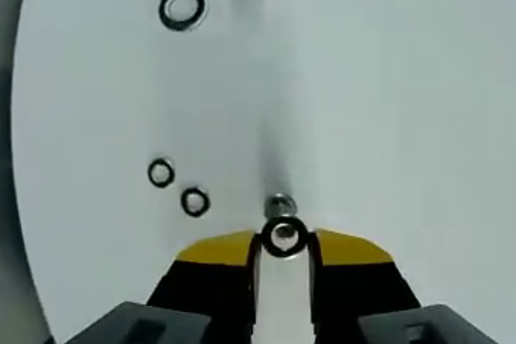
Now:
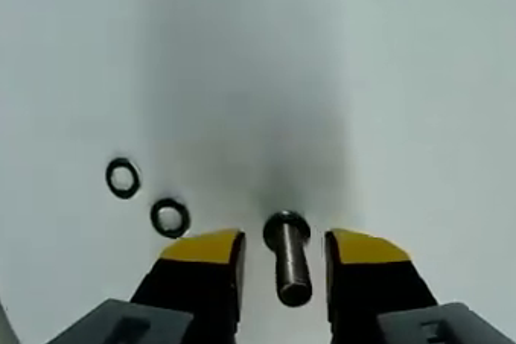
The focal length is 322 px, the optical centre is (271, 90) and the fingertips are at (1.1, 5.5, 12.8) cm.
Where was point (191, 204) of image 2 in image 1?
[211, 192]
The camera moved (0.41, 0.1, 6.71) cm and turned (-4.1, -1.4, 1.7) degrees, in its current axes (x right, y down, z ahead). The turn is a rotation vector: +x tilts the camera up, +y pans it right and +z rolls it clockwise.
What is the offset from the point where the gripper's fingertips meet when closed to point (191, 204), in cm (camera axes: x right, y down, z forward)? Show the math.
Same point in image 1: (211, 192)
Lens distortion: small
Corrected for the turn = (211, 192) rotated by (4.1, 1.4, -1.7) degrees = (223, 168)
Disparity in y = 168 − 204 = -36 px
Pixels from centre = 168 − 90 = 78 px
Depth = (focal length × move down − pixels from centre × move ahead) ÷ disparity = (322 × 0.1 − 78 × 6.71) ÷ (-36) = (32.2 − 523.38) ÷ (-36) = -491.18 ÷ (-36) = 13.6 cm
Right of the camera ≈ -3.6 cm
Down from the camera ≈ 5.2 cm
Offset = (right, down, depth) − fingertips = (-3.6, 5.2, 13.6) − (1.1, 5.5, 12.8) = (-4.7, -0.3, 0.8) cm
Between the fingers? maybe
